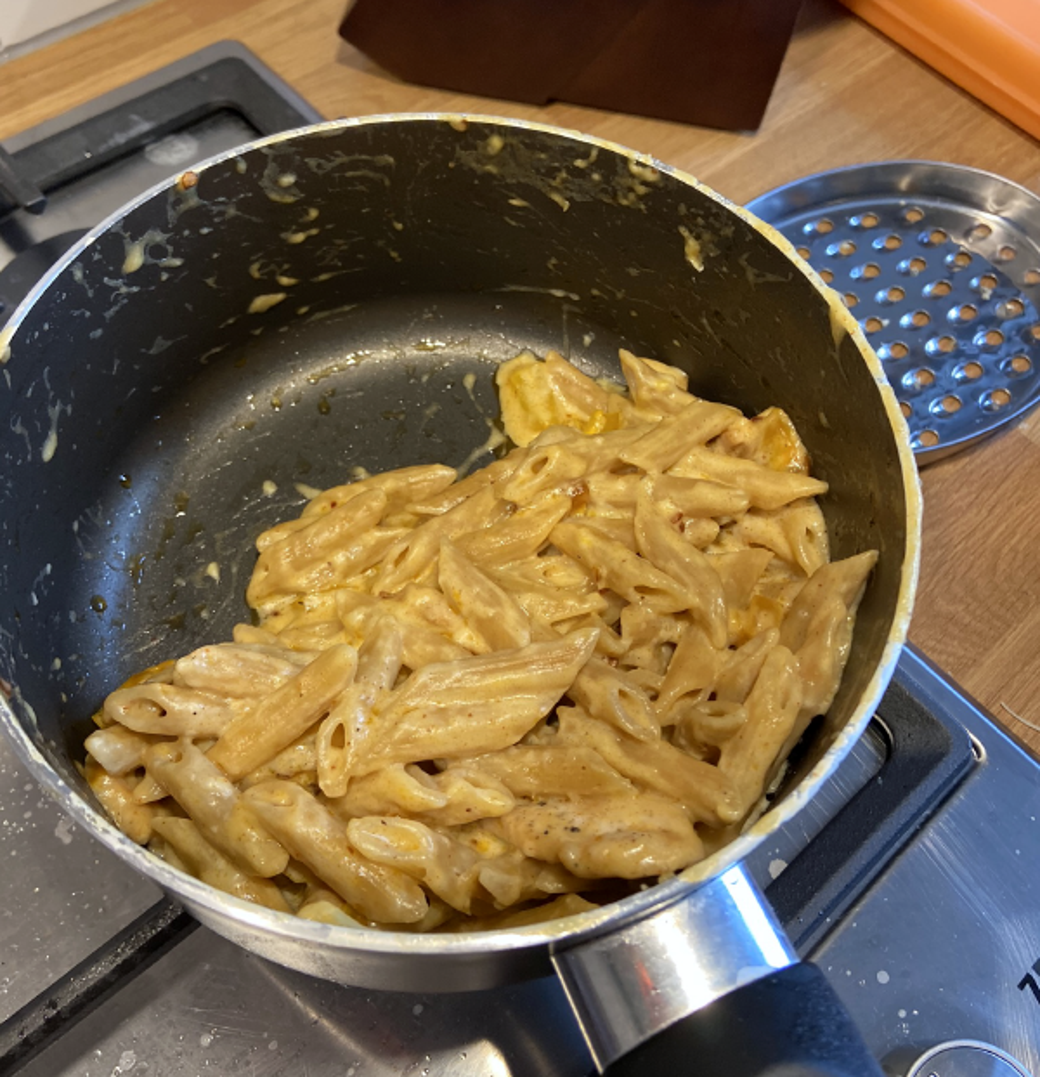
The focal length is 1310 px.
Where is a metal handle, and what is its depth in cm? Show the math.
Pixel: (671, 965)
Edge pixels: (576, 1013), (772, 913)
Size in the image = √((772 - 576)² + (1013 - 913)²) = 220 px
Actual size ≈ 4.1 cm
Distance from the camera = focal length · actual size / size in the image = 1310 · 4.1 / 220 = 24.4 cm
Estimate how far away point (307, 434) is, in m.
0.39
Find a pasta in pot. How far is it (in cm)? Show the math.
Pixel: (501, 670)
Edge pixels: (134, 836), (820, 524)
Size in the image = √((820 - 134)² + (836 - 524)²) = 754 px
Actual size ≈ 17.9 cm
Distance from the camera = focal length · actual size / size in the image = 1310 · 17.9 / 754 = 31.1 cm
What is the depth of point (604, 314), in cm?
39.3
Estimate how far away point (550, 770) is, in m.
0.30
